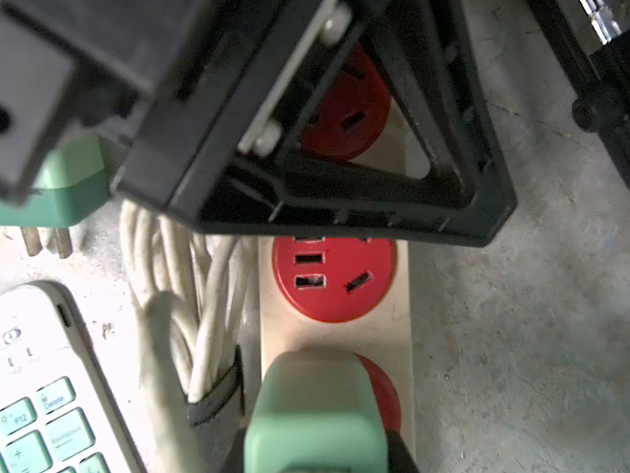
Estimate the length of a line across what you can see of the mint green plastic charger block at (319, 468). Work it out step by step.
Actual span ~ 2.5 cm
Edge pixels: (244, 469), (387, 468)
Span in pixels = sqrt((387 - 244)**2 + (469 - 468)**2) = 143 px
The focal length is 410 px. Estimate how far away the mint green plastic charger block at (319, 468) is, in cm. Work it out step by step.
Depth = focal length * actual span / span in pixels = 410 * 2.5 / 143 = 7.2 cm
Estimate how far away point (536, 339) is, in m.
0.150
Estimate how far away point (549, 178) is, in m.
0.151
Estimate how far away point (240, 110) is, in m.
0.063
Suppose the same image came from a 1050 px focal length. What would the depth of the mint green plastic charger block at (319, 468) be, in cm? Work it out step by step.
Depth = focal length * actual span / span in pixels = 1050 * 2.5 / 143 = 18.4 cm
